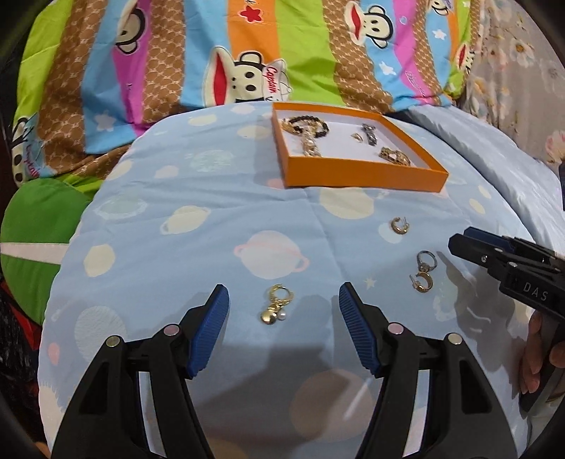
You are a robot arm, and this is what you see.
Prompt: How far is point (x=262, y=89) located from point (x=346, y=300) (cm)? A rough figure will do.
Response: approx. 49 cm

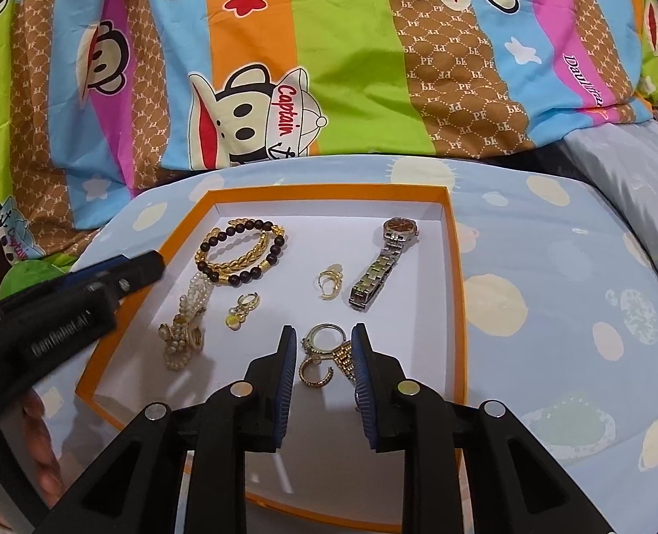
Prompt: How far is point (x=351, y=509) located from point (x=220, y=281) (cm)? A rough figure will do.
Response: approx. 17 cm

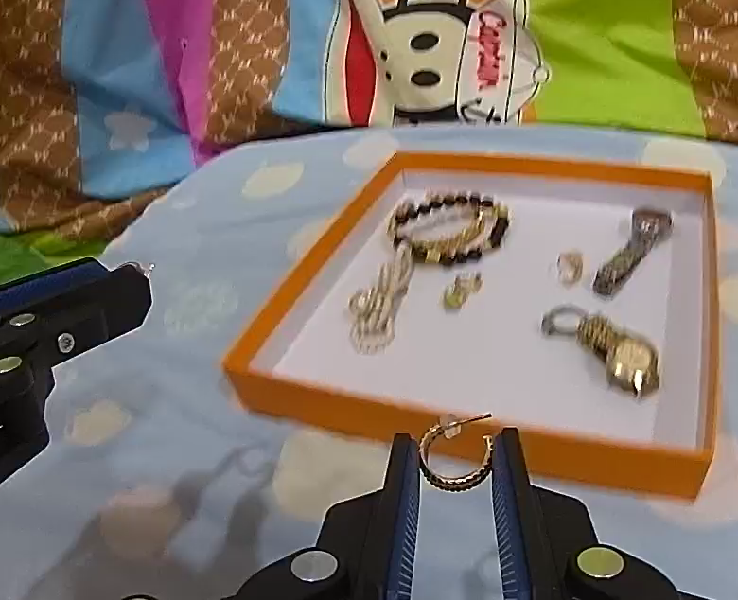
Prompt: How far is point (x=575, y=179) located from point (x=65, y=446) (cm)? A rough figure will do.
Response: approx. 34 cm

